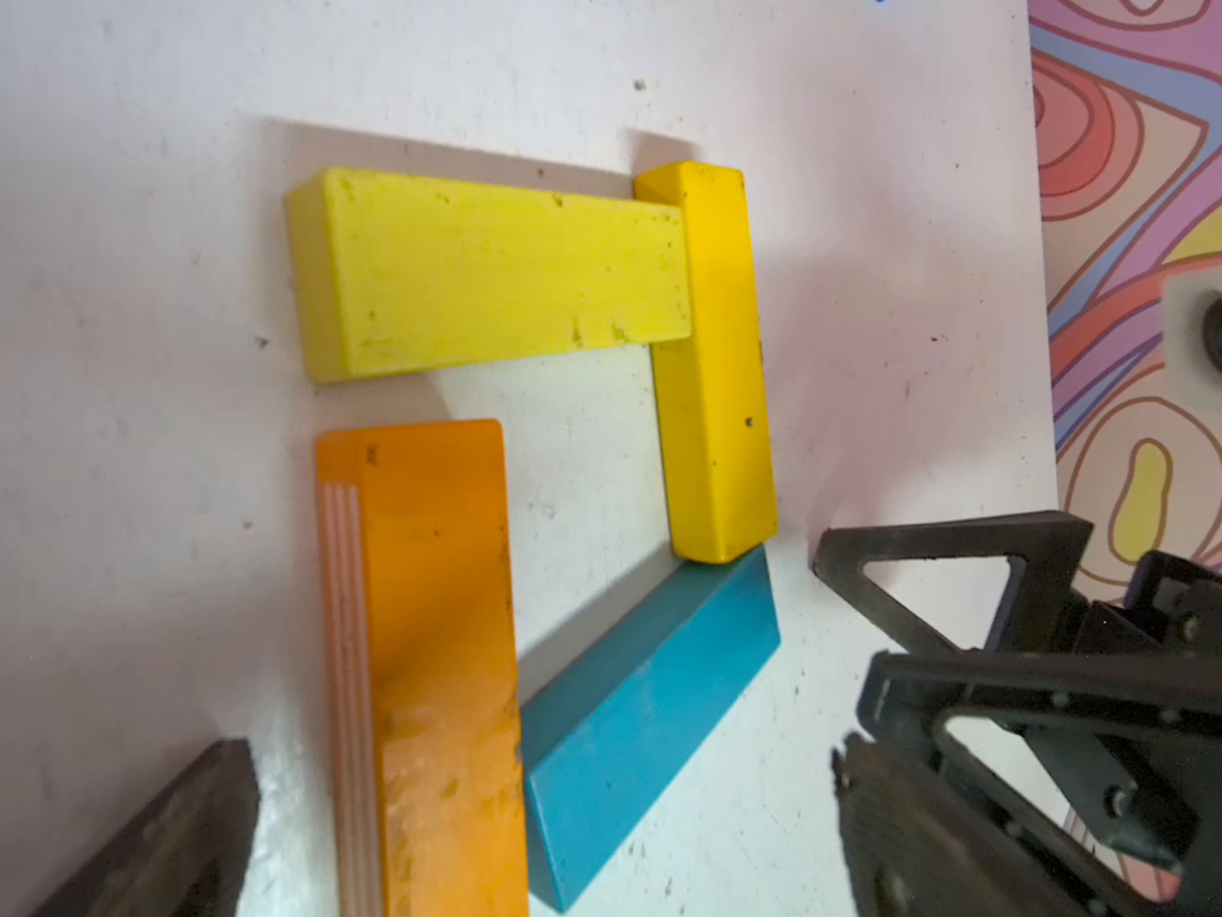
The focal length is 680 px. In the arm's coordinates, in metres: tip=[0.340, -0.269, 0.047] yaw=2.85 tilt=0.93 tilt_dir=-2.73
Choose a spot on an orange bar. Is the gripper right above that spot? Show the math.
Orange bar: pixel (438, 694)
Going straight down, the gripper lands at: (456, 742)
Gap right in the image ≈ -0.003 m
Gap up in the image ≈ 0.007 m
Image right, in the arm's axes = (cos(yaw), sin(yaw)) = (cos(2.85), sin(2.85)) = (-0.958, 0.287)
Image up, in the arm's axes = (-sin(yaw), cos(yaw)) = (-0.287, -0.958)
Move = gap right × image right + gap up × image up = -0.003 × (-0.958, 0.287) + 0.007 × (-0.287, -0.958) = (0.001, -0.008) m
New position = tip + move = (0.340, -0.269) + (0.001, -0.008) = (0.341, -0.277) m
Length of the move = √(0.001² + (-0.008)²) = 0.008 m
Lined up (within 0.02 m)? 0.008 < 0.02, so yes
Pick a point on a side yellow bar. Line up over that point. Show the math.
Side yellow bar: pixel (709, 369)
Going straight down, the gripper lands at: (456, 742)
Gap right in the image ≈ 0.072 m
Gap up in the image ≈ 0.062 m
Image right, in the arm's axes = (cos(yaw), sin(yaw)) = (cos(2.85), sin(2.85)) = (-0.958, 0.287)
Image up, in the arm's axes = (-sin(yaw), cos(yaw)) = (-0.287, -0.958)
Move = gap right × image right + gap up × image up = 0.072 × (-0.958, 0.287) + 0.062 × (-0.287, -0.958) = (-0.087, -0.039) m
New position = tip + move = (0.340, -0.269) + (-0.087, -0.039) = (0.253, -0.308) m
Length of the move = √((-0.087)² + (-0.039)²) = 0.095 m
Lined up before moving (within 0.02 m)? 0.095 ≥ 0.02, so no
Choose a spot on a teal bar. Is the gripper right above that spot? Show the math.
Teal bar: pixel (646, 716)
Going straight down, the gripper lands at: (456, 742)
Gap right in the image ≈ 0.048 m
Gap up in the image ≈ -0.007 m (measured parallel to the ground, though from here the point appears above the landing spot)
Image right, in the arm's axes = (cos(yaw), sin(yaw)) = (cos(2.85), sin(2.85)) = (-0.958, 0.287)
Image up, in the arm's axes = (-sin(yaw), cos(yaw)) = (-0.287, -0.958)
Move = gap right × image right + gap up × image up = 0.048 × (-0.958, 0.287) + (-0.007) × (-0.287, -0.958) = (-0.044, 0.020) m
New position = tip + move = (0.340, -0.269) + (-0.044, 0.020) = (0.296, -0.249) m
Length of the move = √((-0.044)² + 0.020²) = 0.048 m
Lined up (within 0.02 m)? 0.048 ≥ 0.02, so no
